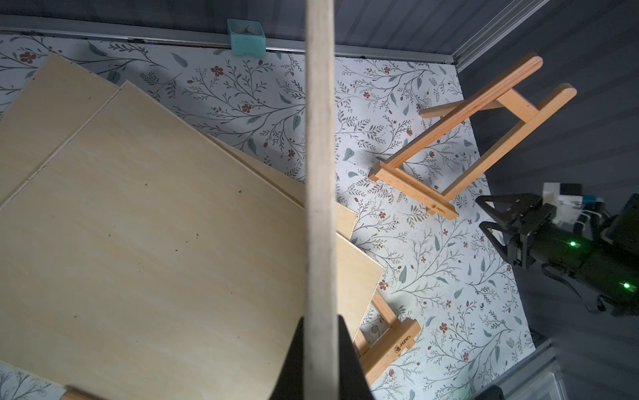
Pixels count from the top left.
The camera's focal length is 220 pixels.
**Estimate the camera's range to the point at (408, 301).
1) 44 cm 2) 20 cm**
1)

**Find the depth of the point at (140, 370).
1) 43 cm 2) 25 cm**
2)

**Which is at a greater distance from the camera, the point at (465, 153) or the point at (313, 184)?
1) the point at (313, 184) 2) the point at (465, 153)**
2)

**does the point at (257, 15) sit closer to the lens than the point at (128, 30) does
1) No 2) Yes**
1)

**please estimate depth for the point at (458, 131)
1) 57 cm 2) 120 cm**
1)

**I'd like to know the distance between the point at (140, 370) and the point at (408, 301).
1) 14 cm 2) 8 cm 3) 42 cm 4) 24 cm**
3)

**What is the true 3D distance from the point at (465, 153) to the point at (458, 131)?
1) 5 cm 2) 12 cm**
1)

